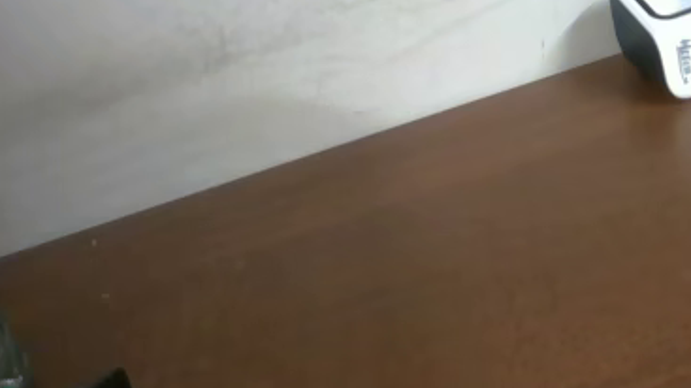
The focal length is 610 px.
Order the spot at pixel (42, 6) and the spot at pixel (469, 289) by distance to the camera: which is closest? The spot at pixel (469, 289).
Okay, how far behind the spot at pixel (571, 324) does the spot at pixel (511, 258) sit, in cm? 6.6cm.
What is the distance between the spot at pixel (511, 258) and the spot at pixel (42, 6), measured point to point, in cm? 48.5cm.
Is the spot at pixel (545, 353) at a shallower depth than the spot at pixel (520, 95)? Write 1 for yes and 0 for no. 1
